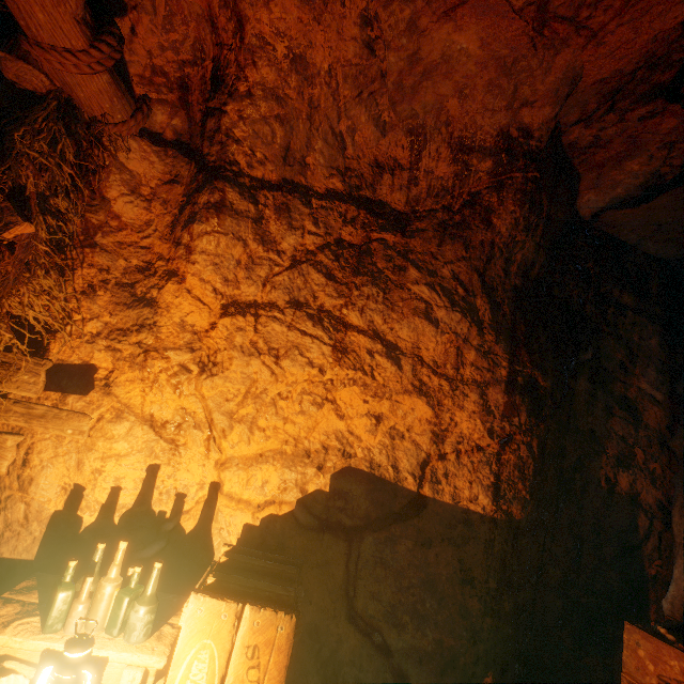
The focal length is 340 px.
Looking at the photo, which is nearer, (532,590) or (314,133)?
(314,133)

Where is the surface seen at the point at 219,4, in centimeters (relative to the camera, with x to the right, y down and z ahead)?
(-73, -201, 204)

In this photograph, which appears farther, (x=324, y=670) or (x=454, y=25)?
(x=324, y=670)

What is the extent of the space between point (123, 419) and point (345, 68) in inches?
115

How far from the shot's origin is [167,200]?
2.62m

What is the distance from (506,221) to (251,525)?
313 centimetres

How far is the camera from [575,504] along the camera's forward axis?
10.4 ft

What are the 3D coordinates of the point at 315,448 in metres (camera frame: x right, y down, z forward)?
(-0.21, 0.86, 2.76)

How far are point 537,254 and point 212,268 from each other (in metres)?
2.74

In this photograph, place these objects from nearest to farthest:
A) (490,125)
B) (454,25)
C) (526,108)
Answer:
(454,25)
(526,108)
(490,125)

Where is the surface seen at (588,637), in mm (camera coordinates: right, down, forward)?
(2168, 2601, 3010)

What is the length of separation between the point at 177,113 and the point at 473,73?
2118mm

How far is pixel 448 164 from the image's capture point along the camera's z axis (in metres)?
2.82

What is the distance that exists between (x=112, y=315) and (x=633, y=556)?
495 centimetres

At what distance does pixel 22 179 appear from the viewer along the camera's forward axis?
6.63 feet

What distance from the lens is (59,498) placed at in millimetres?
2516

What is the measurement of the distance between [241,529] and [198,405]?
104 cm

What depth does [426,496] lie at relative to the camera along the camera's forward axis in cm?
270

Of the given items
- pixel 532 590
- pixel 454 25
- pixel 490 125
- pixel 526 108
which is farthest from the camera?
pixel 532 590

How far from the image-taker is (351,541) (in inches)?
105

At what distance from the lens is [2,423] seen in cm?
251

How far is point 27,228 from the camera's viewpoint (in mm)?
1983

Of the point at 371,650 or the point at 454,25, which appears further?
the point at 371,650
